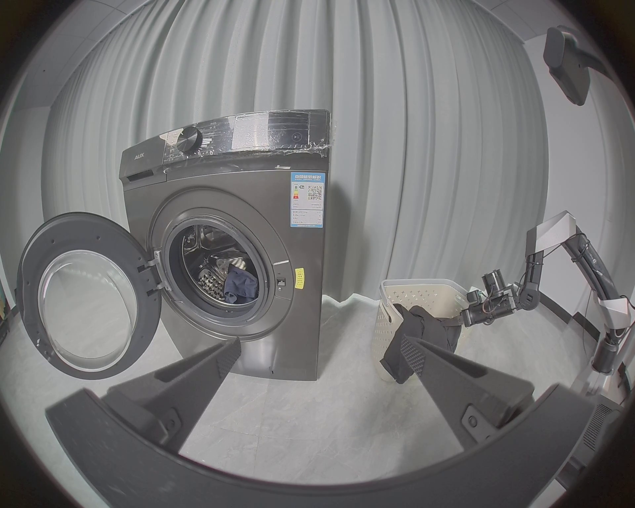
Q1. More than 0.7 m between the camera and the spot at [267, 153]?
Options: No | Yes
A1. No

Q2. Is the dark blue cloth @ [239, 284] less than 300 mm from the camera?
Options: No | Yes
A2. No

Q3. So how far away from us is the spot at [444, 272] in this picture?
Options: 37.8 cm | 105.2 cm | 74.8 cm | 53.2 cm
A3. 105.2 cm

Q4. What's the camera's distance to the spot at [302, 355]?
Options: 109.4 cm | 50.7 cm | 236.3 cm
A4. 50.7 cm

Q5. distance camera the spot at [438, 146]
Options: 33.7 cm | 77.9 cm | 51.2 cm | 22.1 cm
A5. 77.9 cm

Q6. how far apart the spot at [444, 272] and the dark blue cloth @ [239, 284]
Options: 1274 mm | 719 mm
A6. 1274 mm

